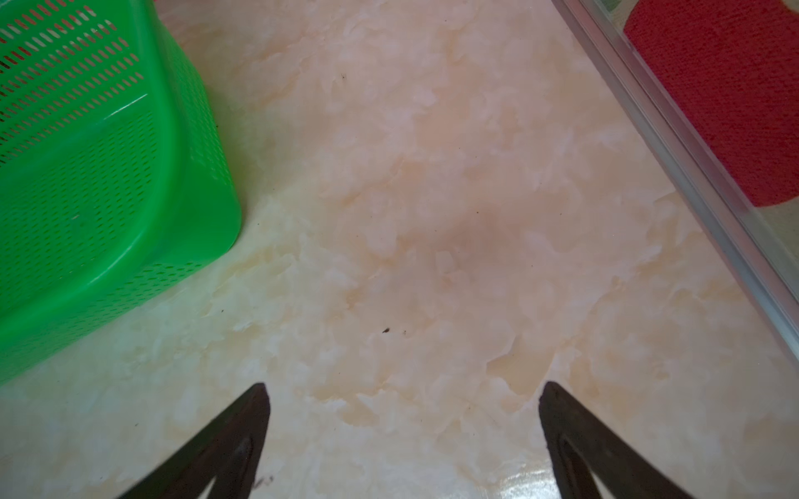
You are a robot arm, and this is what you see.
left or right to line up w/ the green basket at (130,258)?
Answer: left
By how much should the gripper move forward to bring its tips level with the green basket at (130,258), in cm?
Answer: 6.1cm
